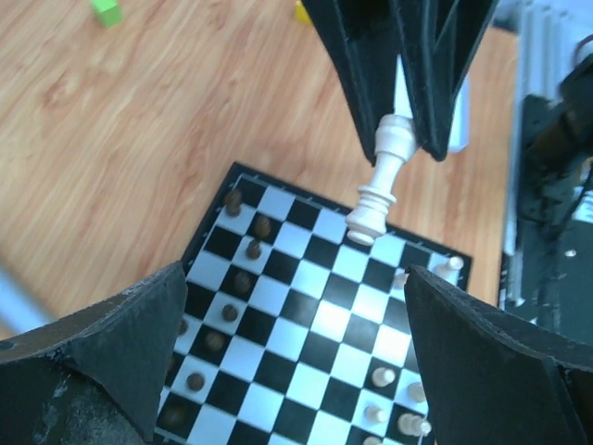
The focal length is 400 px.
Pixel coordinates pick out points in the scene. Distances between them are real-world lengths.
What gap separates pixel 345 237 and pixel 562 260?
0.27 m

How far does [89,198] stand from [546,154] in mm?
532

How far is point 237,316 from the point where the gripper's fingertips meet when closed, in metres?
0.24

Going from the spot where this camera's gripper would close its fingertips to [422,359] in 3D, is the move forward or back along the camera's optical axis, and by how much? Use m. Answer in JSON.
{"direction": "back", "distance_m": 0.021}

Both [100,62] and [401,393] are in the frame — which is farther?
[100,62]

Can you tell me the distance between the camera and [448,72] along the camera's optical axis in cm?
15.0

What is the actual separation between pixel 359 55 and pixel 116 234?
34.3 cm

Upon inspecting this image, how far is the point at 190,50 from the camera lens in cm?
52.0

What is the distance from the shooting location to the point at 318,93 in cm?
51.9

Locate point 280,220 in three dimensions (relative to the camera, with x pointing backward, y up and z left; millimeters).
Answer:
(-423, 2, 17)

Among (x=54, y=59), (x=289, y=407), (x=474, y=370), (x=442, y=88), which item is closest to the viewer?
(x=474, y=370)

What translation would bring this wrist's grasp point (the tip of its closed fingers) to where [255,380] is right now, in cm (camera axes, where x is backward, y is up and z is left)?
(-20.8, -12.3, 3.7)

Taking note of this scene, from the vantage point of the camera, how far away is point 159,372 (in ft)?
0.40

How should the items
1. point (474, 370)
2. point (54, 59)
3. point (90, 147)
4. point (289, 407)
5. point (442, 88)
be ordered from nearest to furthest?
point (474, 370)
point (442, 88)
point (289, 407)
point (90, 147)
point (54, 59)

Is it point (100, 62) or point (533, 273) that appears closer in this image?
point (533, 273)

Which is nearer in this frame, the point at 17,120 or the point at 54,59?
the point at 17,120

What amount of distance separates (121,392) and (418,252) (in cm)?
37.5

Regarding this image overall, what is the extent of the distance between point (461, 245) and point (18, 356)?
456 millimetres

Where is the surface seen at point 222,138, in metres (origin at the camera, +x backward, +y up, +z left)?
(-0.472, 0.098, 0.087)

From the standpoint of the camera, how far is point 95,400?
8.2 cm

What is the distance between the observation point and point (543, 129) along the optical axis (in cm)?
49.3

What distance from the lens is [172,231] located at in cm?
42.0

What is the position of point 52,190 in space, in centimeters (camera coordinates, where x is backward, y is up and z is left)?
(-42.1, 3.4, 25.7)

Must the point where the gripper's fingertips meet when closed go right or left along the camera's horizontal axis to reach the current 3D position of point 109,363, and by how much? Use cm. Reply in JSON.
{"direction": "left", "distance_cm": 4.1}

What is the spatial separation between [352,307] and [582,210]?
0.33 metres

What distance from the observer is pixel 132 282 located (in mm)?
394

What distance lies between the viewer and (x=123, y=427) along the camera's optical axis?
0.10m
